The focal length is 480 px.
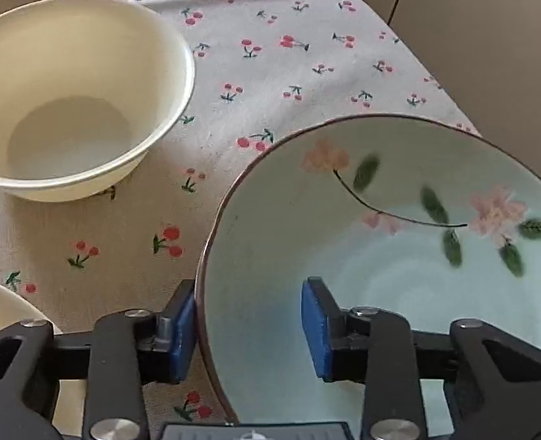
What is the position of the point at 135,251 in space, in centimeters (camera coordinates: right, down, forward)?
(-4.4, 1.1, 15.2)

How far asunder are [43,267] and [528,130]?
0.56 metres

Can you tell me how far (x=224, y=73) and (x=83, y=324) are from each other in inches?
4.97

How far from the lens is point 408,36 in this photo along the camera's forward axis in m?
0.71

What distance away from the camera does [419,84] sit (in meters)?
0.23

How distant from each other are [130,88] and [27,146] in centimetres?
4.8

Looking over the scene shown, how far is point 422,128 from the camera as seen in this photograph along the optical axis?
166mm

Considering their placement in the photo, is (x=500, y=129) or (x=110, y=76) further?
(x=500, y=129)

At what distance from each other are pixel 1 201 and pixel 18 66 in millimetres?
57

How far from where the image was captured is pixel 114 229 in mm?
155

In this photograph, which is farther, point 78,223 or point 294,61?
point 294,61

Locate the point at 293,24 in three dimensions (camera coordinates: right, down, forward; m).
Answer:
(0.012, -0.102, 0.236)

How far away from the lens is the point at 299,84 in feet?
0.69

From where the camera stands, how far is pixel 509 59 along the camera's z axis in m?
0.52

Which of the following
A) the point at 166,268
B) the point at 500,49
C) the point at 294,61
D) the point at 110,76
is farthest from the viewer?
the point at 500,49

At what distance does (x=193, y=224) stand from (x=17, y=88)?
0.09 meters

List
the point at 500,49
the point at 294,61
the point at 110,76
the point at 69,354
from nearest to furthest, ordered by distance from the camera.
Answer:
the point at 69,354 < the point at 110,76 < the point at 294,61 < the point at 500,49

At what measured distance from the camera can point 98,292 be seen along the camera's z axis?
0.466ft

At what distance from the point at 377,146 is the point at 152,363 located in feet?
0.36

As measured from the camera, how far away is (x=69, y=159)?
169mm

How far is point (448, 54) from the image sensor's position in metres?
0.63

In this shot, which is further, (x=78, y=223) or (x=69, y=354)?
(x=78, y=223)

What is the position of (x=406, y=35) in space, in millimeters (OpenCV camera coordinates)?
(223, -295, 707)
